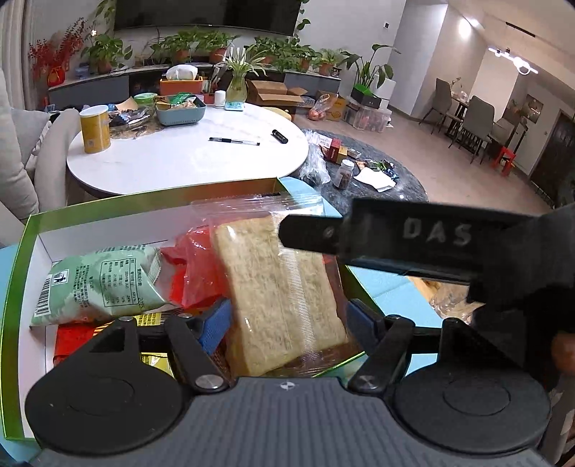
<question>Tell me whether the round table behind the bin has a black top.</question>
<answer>No, the round table's top is white.</answer>
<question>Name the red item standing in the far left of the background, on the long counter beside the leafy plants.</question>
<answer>A vase with red foliage</answer>
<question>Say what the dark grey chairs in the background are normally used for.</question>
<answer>Sitting on</answer>
<question>In this image, is the point at [298, 72] over 0.8 meters away from the camera?</question>
<answer>yes</answer>
<question>Please report the distance between the lens and the point at [246, 36]. (Unit: meters) A rough figure will do.</question>
<answer>roughly 1.8 meters</answer>
<question>What depth does the camera see the point at [364, 114] at? (Unit: meters) A rough figure will do.</question>
<answer>roughly 2.3 meters</answer>
<question>What's the distance from my viewpoint to the point at [108, 210]? (Unit: meters) A rough figure will do.</question>
<answer>roughly 0.2 meters</answer>
